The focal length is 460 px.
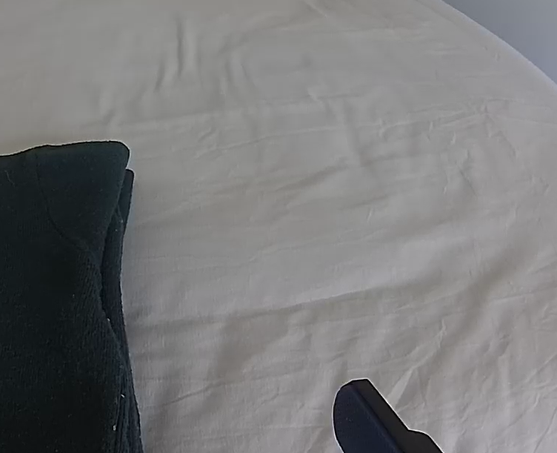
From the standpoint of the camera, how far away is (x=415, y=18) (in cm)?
64.9

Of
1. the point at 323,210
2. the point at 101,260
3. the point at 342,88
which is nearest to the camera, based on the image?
the point at 101,260

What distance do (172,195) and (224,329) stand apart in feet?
0.393

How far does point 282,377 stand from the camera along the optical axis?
0.747 feet

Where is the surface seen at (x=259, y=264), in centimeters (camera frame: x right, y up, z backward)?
(-1.2, -2.3, -28.3)

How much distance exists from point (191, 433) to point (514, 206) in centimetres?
30.7

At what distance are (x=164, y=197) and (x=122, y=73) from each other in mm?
222

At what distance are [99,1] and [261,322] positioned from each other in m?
0.656

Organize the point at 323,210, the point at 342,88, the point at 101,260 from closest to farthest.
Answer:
the point at 101,260
the point at 323,210
the point at 342,88

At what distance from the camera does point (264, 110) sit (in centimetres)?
41.9

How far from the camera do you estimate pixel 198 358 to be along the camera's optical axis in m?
0.231

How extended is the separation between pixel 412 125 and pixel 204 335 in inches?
11.46

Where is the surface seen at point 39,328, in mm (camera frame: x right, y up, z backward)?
(-110, -48, -190)

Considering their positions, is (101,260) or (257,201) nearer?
(101,260)

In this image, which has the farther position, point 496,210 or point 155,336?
point 496,210

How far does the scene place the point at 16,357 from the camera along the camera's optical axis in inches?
7.00

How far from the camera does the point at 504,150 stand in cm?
40.6

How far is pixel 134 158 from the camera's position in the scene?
0.352 metres

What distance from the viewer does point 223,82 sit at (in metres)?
0.455

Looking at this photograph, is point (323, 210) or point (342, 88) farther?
point (342, 88)

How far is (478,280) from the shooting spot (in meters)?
0.290

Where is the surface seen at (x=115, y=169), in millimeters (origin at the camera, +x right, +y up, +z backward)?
(-103, 38, -280)

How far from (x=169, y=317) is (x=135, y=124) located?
21.3 centimetres
